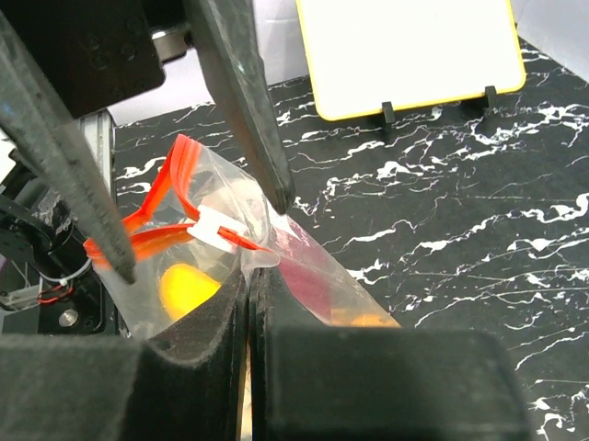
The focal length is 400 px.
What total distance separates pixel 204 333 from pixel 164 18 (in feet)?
0.415

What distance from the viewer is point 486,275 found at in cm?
41.9

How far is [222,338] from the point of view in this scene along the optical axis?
2.97 inches

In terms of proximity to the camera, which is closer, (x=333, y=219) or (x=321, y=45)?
(x=333, y=219)

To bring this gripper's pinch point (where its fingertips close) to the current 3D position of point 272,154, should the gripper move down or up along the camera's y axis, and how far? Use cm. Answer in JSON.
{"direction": "up", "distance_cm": 3.8}

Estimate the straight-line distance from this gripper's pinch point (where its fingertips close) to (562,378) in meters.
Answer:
0.342

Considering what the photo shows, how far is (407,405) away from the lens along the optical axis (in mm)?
31

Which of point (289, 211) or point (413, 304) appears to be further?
point (289, 211)

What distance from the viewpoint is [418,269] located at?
42.9 cm

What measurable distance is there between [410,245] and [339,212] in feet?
0.301

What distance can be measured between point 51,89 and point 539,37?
2.599 feet

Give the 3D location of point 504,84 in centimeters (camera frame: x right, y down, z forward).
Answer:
(29.0, -18.8, 56.5)

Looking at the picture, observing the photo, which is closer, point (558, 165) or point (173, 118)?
point (558, 165)

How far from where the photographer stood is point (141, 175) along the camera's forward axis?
1.814 ft

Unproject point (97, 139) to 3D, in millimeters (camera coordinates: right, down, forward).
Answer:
(-314, -129, 617)

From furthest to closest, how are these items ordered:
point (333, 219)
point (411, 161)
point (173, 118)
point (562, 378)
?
point (173, 118) → point (411, 161) → point (333, 219) → point (562, 378)

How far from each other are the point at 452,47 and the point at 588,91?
0.213 metres

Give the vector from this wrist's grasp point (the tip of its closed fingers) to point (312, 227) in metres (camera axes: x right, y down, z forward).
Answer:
(0.036, -0.010, 0.326)

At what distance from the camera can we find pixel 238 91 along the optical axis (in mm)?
113

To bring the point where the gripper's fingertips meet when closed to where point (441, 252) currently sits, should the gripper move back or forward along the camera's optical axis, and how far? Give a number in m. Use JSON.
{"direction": "forward", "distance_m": 0.293}

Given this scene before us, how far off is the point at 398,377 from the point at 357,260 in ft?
1.360

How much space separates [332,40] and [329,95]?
0.078m

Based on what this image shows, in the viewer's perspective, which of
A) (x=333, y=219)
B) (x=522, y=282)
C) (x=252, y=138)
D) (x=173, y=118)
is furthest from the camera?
(x=173, y=118)

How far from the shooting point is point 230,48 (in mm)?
111

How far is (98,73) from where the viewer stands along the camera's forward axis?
14.1 centimetres

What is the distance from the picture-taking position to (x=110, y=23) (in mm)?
131

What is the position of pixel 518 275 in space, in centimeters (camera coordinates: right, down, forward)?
(22.9, 5.6, 41.7)
